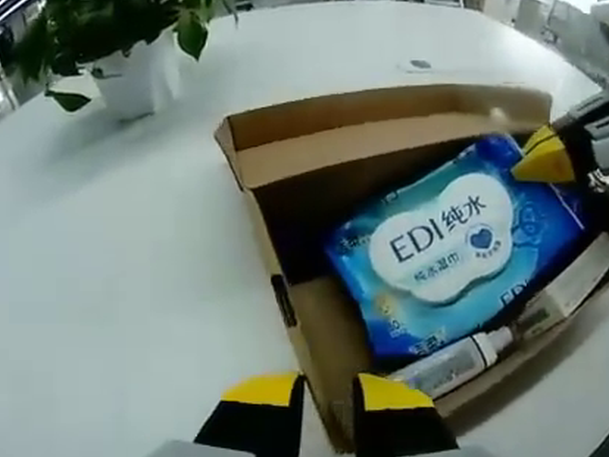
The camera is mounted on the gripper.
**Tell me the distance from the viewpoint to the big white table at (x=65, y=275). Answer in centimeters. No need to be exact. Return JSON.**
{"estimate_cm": 26}

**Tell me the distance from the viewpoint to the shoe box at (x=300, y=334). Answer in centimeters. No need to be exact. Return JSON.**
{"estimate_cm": 13}

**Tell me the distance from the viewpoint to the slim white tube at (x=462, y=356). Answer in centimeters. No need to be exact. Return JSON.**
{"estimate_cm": 17}

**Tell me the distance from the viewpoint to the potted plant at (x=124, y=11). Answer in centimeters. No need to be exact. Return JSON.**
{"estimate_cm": 26}

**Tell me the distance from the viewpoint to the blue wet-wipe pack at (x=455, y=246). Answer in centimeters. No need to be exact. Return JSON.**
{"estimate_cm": 18}

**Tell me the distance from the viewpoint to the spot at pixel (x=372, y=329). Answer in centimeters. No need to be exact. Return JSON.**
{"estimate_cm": 19}

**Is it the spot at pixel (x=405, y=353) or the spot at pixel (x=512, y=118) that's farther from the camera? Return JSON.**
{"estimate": "spot at pixel (x=512, y=118)"}

